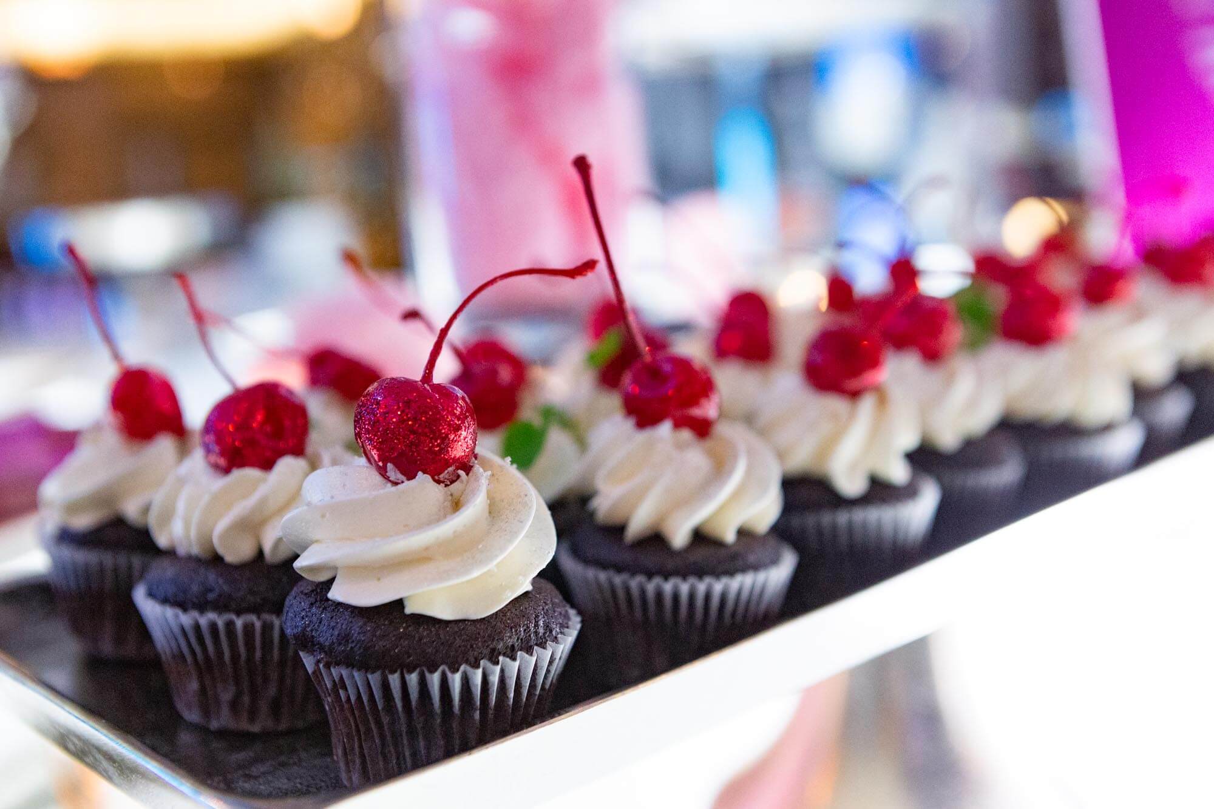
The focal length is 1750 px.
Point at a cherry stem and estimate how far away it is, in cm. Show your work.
Position in the image: (612, 274)
Opposite edges: (575, 157), (646, 361)
Span in the image = sqrt((646 - 575)**2 + (361 - 157)**2) = 216 px
True span ~ 3.9 cm
Distance from the camera = focal length * true span / span in the image = 1750 * 3.9 / 216 = 31.6 cm
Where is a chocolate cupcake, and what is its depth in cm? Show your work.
Position in the image: (428, 571)
Opposite edges: (417, 764), (479, 287)
Span in the image = sqrt((479 - 417)**2 + (764 - 287)**2) = 481 px
True span ~ 8.1 cm
Distance from the camera = focal length * true span / span in the image = 1750 * 8.1 / 481 = 29.5 cm
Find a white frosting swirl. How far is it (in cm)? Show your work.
Position in the image: (421, 537)
Opposite edges: (283, 532), (555, 544)
Span in the image = sqrt((555 - 283)**2 + (544 - 532)**2) = 272 px
True span ~ 4.6 cm
Distance from the camera = focal length * true span / span in the image = 1750 * 4.6 / 272 = 29.6 cm
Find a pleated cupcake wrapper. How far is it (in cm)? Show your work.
Position in the image: (433, 708)
Opposite edges: (329, 730), (559, 674)
Span in the image = sqrt((559 - 329)**2 + (730 - 674)**2) = 237 px
True span ~ 4.1 cm
Distance from the camera = focal length * true span / span in the image = 1750 * 4.1 / 237 = 30.3 cm
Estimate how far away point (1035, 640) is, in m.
0.374
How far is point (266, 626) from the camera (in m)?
0.333
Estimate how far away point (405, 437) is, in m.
0.286
